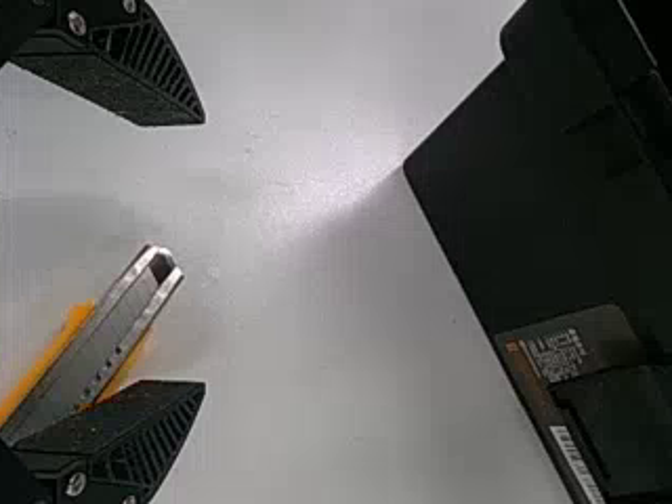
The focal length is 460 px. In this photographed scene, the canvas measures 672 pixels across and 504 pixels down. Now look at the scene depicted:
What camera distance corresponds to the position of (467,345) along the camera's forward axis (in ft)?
0.839

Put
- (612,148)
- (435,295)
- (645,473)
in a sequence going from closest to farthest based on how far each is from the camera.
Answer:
(612,148) → (645,473) → (435,295)

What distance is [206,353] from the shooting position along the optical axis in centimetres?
19.9

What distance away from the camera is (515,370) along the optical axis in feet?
0.815

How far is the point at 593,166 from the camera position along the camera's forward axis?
0.552 ft

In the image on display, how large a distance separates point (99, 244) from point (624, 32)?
0.212 m

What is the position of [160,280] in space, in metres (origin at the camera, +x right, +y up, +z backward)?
(-0.070, -0.011, -0.188)

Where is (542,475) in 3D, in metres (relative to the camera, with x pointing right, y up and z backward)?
(0.117, -0.127, -0.249)

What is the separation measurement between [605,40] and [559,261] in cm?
9.3

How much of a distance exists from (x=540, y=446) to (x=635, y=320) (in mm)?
116

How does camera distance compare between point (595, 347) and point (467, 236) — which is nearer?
point (595, 347)

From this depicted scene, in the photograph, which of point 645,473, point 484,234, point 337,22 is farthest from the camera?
point 337,22

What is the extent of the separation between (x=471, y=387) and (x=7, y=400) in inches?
8.17

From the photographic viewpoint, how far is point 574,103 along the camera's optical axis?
165 mm

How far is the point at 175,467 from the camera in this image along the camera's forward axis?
0.594 feet

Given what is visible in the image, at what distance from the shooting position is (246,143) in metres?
0.239

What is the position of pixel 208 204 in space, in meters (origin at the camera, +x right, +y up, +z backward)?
(-0.060, 0.022, -0.221)

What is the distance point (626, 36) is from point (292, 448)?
204 mm

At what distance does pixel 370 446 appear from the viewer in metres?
0.215

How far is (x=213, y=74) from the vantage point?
24.4 cm

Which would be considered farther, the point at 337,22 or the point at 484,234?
the point at 337,22

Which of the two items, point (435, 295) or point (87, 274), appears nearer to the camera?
point (87, 274)

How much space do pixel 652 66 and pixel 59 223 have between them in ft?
0.743
